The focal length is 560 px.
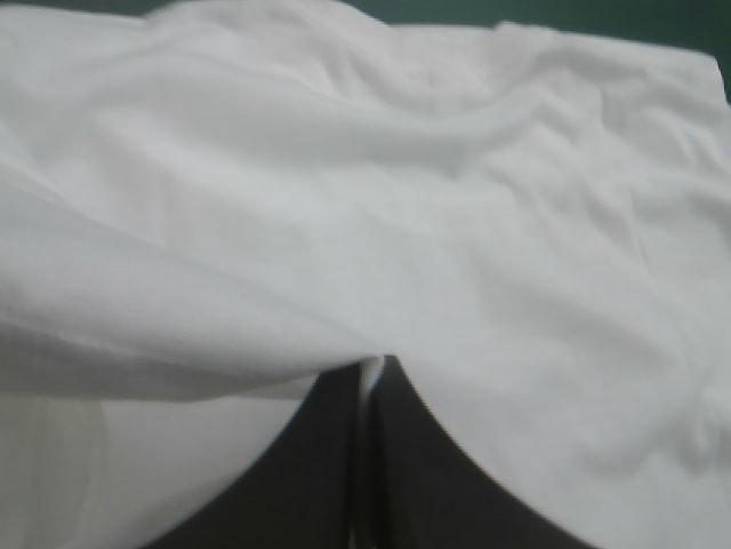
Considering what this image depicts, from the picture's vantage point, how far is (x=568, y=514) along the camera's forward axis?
0.763 feet

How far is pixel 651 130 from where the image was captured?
34.6cm

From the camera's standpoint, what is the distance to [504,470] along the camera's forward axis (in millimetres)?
227

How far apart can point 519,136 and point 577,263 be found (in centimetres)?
7.3

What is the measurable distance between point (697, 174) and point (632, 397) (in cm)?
15.9

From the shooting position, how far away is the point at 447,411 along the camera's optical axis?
226 millimetres

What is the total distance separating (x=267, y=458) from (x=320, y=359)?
0.095 meters

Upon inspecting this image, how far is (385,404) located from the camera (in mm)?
94

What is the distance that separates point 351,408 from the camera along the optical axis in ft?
0.307

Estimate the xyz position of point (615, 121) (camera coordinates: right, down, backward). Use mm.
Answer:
(150, -74, -337)

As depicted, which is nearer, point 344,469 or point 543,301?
point 344,469

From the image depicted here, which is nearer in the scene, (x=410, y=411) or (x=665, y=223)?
(x=410, y=411)

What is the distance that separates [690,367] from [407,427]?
0.251 m

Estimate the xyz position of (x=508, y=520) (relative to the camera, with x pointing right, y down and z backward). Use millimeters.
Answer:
(16, 30, -63)

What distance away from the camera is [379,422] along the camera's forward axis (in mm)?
90

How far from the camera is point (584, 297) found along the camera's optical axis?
10.81 inches

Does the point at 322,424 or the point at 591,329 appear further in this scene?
the point at 591,329
